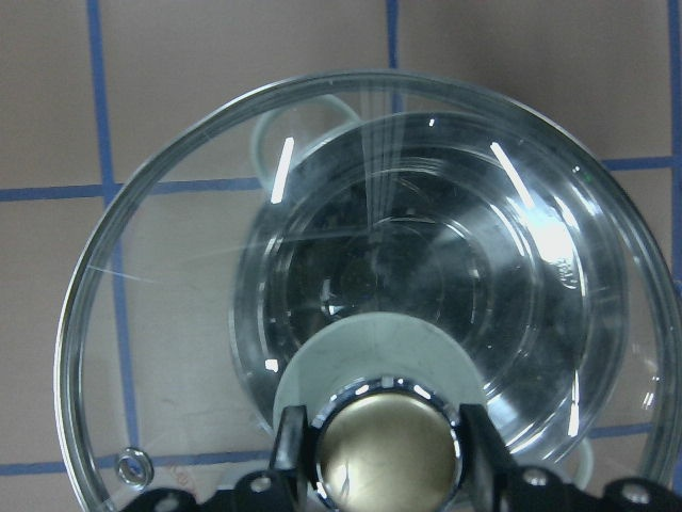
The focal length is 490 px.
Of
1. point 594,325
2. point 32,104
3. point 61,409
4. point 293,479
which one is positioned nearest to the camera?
point 293,479

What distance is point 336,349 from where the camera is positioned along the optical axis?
16.7 cm

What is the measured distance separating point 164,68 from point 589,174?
13.53 inches

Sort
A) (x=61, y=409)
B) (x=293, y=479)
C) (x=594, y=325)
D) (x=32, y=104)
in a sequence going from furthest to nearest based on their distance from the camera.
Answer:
(x=32, y=104) → (x=594, y=325) → (x=61, y=409) → (x=293, y=479)

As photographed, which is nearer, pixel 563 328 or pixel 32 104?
pixel 563 328

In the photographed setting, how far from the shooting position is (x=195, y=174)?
370 mm

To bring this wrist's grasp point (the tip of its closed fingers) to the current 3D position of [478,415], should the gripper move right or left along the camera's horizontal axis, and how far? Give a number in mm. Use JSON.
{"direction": "right", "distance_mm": 28}

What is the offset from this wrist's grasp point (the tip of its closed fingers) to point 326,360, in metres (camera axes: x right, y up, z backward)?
(-0.018, 0.023, -0.006)

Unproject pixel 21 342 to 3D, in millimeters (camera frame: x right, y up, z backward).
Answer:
(-276, -75, -419)

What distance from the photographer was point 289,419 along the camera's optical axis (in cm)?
14.5

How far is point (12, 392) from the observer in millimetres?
422

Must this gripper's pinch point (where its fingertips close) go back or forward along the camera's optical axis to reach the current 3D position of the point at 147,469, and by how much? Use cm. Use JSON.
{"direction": "forward", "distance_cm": 5.1}

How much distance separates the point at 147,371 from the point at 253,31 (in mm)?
285

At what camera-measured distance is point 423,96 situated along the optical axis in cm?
20.0

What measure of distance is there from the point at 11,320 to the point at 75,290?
29.5 centimetres

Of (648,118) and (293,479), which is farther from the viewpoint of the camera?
(648,118)

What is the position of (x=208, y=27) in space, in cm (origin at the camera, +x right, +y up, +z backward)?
(-11.2, 18.6, -40.2)

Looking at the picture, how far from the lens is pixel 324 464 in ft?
0.472

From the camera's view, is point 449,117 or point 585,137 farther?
point 585,137

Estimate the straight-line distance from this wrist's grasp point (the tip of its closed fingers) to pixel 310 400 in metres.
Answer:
0.026

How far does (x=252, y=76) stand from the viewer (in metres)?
0.406

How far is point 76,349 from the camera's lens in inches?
7.49

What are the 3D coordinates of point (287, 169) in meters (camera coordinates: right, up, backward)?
(-0.025, 0.037, -0.215)

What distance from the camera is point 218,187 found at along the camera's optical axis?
1.227 ft

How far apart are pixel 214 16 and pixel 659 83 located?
0.374 m

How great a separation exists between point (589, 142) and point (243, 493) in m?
0.410

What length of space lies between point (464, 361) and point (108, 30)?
0.394 meters
